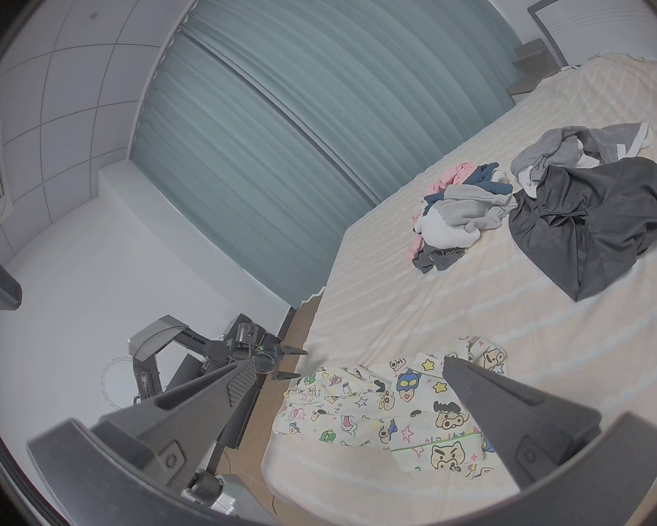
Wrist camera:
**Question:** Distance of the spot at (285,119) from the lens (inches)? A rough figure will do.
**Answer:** 51 inches

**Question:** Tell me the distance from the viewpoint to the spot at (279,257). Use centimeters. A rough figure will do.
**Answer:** 212 centimeters

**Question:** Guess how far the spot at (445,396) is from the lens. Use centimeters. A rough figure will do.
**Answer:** 22 centimeters

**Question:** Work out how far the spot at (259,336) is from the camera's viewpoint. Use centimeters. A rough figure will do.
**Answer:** 55 centimeters

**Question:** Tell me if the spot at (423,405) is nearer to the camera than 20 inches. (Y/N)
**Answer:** Y

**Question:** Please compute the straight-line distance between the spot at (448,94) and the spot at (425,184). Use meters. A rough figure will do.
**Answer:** 0.78 meters

